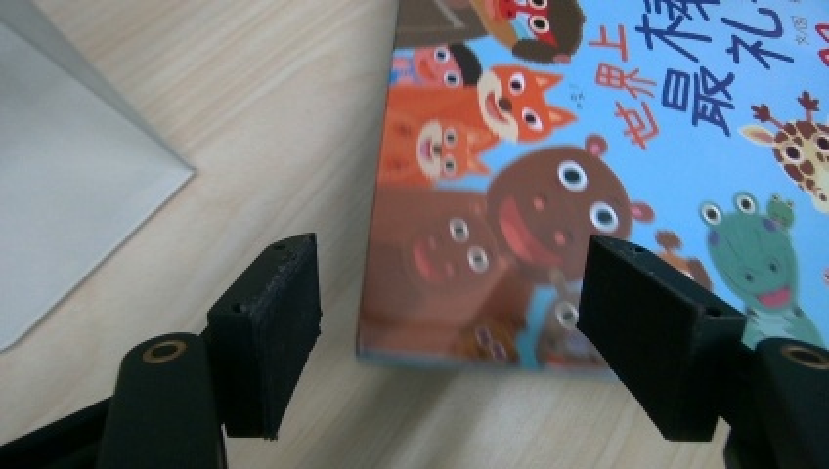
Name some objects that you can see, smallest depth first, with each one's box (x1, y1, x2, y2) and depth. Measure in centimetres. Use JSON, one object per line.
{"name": "white paper envelope", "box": [0, 0, 194, 350], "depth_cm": 14.8}
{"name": "blue children's book", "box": [358, 0, 829, 371], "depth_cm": 14.8}

